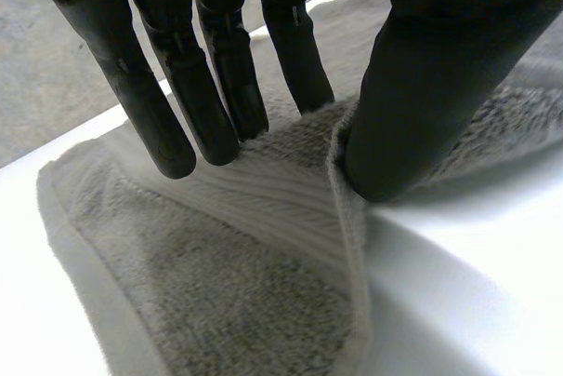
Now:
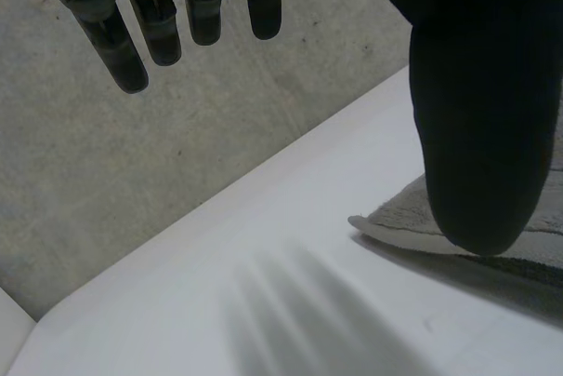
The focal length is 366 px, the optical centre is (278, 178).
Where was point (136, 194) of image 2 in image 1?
[24, 90]
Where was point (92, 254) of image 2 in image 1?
out of view
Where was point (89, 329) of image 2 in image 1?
out of view
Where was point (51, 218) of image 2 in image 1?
out of view
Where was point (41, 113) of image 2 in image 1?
out of view
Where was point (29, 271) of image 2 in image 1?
out of view
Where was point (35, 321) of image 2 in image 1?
out of view
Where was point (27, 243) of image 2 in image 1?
out of view
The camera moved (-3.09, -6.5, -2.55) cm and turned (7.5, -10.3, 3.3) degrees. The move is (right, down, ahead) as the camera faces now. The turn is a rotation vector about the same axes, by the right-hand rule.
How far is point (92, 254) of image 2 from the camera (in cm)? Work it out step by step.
Same point in image 1: out of view, so can't triangulate
Depth by eye ≈ 63.1 cm
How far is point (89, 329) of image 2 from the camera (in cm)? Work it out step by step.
Same point in image 1: out of view, so can't triangulate
Depth by eye ≈ 45.9 cm
